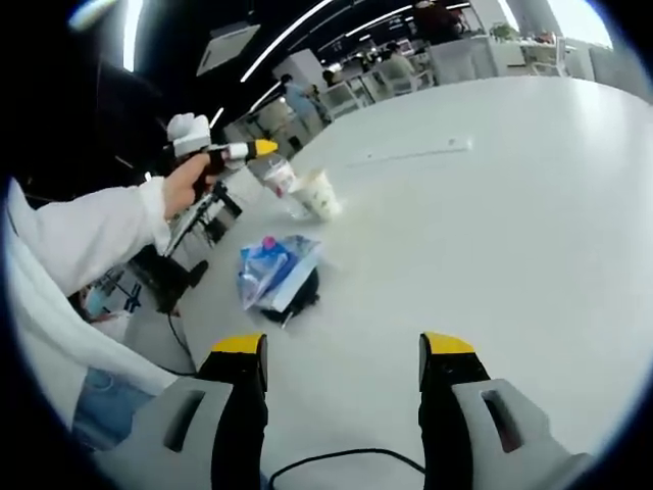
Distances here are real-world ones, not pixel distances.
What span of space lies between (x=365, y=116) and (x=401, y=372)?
89.4cm

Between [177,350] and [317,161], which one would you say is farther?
[317,161]

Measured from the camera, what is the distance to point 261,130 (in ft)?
14.912

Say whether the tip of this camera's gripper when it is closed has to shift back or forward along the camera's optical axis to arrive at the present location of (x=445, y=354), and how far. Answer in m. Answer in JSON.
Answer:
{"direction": "back", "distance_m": 0.052}

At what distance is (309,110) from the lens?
10.545 feet

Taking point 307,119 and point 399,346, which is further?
point 307,119

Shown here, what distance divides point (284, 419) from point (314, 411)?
0.143ft

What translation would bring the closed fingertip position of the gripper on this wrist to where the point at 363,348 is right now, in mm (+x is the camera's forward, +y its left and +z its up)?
(67, -14, -53)

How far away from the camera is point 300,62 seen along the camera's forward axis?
3.917 m

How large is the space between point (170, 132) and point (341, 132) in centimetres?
69.0

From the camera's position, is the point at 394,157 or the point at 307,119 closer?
the point at 394,157

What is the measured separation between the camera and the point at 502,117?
0.309 m

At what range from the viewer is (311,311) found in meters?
0.265

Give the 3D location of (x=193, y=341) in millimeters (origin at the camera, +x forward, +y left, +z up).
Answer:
(373, 331, -234)

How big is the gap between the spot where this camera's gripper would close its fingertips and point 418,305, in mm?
96

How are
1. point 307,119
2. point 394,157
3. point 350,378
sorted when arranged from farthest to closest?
point 307,119 > point 394,157 > point 350,378

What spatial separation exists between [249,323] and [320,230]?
0.203m

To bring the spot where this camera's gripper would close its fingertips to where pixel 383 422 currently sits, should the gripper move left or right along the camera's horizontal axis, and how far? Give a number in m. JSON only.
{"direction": "right", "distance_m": 0.027}

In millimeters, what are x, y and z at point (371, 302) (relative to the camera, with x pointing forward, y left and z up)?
(228, -37, -69)

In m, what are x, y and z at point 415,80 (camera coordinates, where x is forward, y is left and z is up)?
(1.984, -0.952, 1.942)

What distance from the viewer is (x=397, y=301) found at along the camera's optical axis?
0.212 metres

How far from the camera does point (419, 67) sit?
2.014m

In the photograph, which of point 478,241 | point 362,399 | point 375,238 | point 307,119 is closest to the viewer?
point 362,399

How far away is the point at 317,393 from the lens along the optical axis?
18.0 cm

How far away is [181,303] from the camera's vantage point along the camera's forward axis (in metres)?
0.569

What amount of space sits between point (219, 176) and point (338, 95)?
112.85 inches

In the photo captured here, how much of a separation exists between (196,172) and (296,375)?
31.1cm
